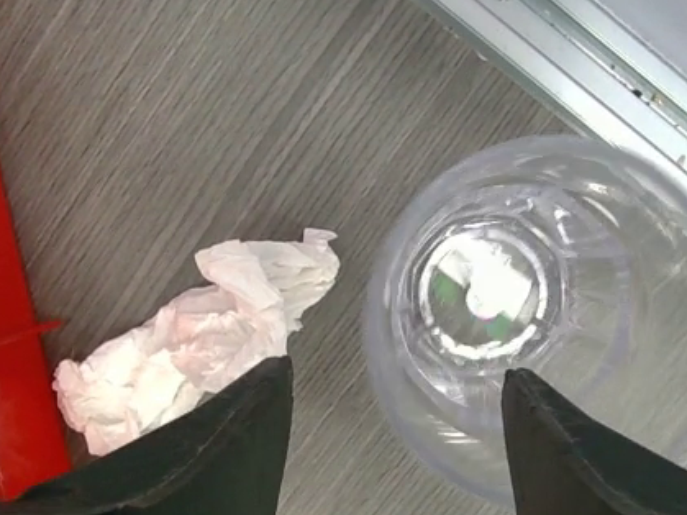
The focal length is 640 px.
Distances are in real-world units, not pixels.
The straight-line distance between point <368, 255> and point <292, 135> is 1.9 in.
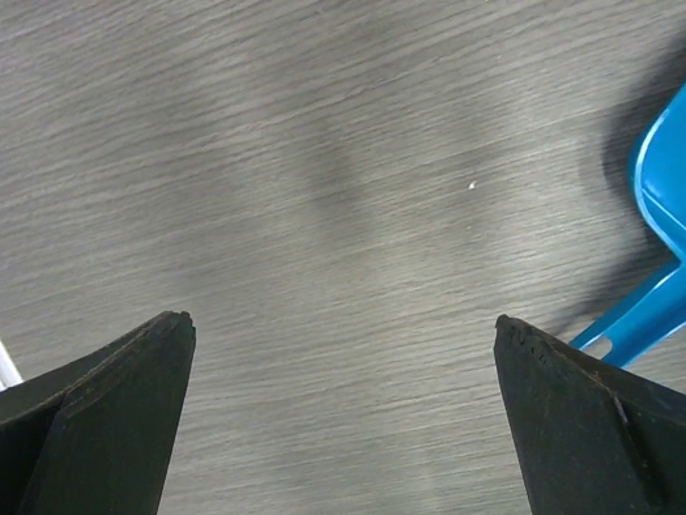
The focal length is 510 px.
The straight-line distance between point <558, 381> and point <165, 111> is 7.8 in.
